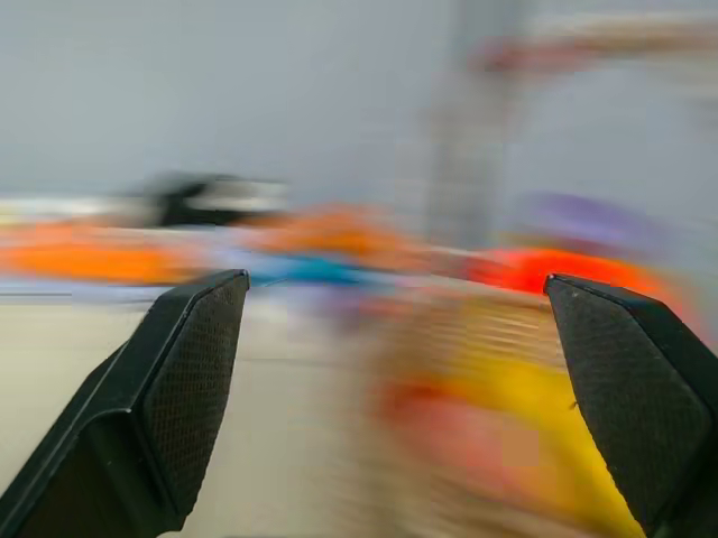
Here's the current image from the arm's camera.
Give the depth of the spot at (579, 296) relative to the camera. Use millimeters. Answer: 88 mm
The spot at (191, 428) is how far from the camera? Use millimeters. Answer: 70 mm
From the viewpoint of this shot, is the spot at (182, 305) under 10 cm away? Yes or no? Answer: yes
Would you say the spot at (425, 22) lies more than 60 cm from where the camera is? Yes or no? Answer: yes
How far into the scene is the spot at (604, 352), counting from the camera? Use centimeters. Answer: 7.9 cm
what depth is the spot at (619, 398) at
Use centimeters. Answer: 7.3 cm
